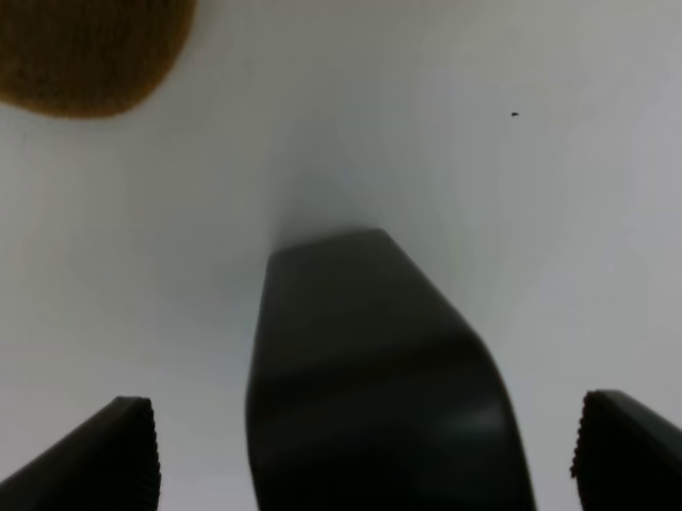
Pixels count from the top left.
Who's closer to the camera, the point at (35, 104) or the dark green pump bottle seen at (373, 341)? Answer: Out of the point at (35, 104) and the dark green pump bottle seen at (373, 341), closest to the camera is the dark green pump bottle seen at (373, 341).
Do you think the point at (451, 496) or the point at (193, 110) is closer to the camera? Answer: Between the point at (451, 496) and the point at (193, 110), the lens is nearest to the point at (451, 496).
What depth would a depth sensor at the camera report for the point at (62, 179)? Give it in millimetres. Answer: The point at (62, 179) has a depth from the camera of 162 millimetres.
